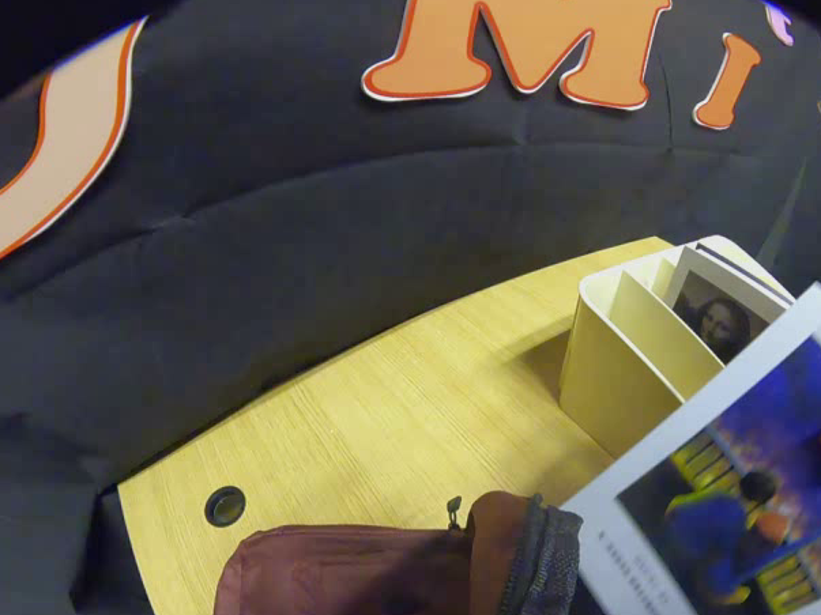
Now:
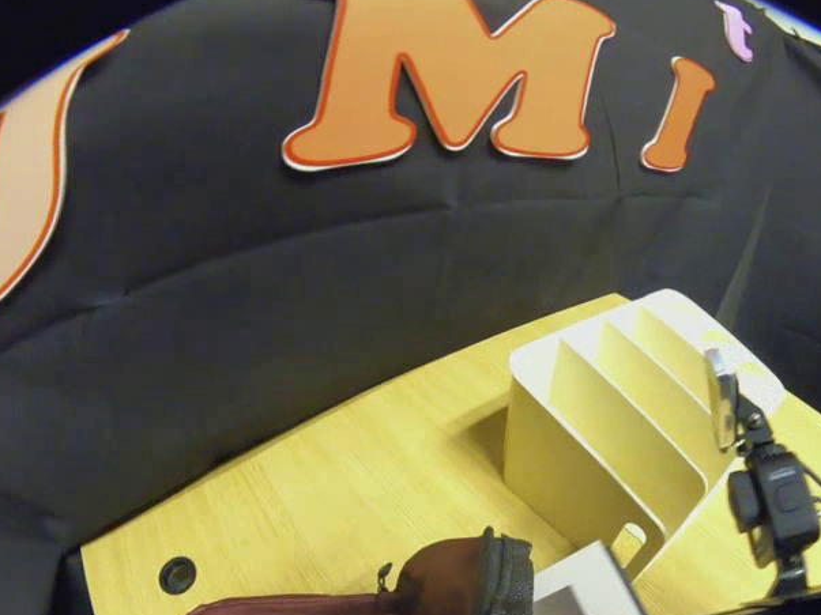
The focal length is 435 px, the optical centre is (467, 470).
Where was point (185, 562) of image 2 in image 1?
[233, 491]
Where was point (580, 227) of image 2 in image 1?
[631, 171]
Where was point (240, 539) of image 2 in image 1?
[291, 464]
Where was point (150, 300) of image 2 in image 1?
[214, 219]
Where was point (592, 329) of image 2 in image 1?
[650, 265]
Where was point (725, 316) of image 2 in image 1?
[764, 264]
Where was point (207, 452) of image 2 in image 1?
[258, 378]
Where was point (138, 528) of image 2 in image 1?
[181, 460]
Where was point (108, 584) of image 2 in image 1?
[148, 522]
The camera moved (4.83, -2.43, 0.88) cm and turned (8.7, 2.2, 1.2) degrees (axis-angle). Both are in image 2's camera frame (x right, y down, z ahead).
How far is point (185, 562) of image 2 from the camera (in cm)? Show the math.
In image 1: (233, 491)
Lens distortion: too large to triangulate
Depth ≈ 44.9 cm
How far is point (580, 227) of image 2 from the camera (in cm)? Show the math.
In image 1: (631, 171)
Lens distortion: too large to triangulate
Depth ≈ 55.8 cm
